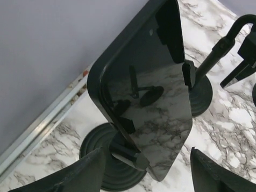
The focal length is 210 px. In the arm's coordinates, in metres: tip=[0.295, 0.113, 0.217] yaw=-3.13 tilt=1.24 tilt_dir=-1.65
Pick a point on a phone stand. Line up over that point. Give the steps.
Phone stand: pixel (93, 138)
Where the gripper would land: (147, 154)
Offset right in the picture ≈ -0.043 m
Offset up in the picture ≈ 0.066 m
Picture right, in the arm's axes = (cos(yaw), sin(yaw)) = (cos(-3.13), sin(-3.13)) = (-1.000, -0.012)
Picture up, in the arm's axes = (-sin(yaw), cos(yaw)) = (0.012, -1.000)
Move = offset right * picture right + offset up * picture up = -0.043 * (-1.000, -0.012) + 0.066 * (0.012, -1.000) = (0.044, -0.065) m
Target = tip + move = (0.295, 0.113) + (0.044, -0.065) = (0.339, 0.048) m
Distance to move = sqrt(0.044^2 + (-0.065)^2) = 0.078 m
Lined up to begin with (within 0.02 m)? 0.078 >= 0.02, so no
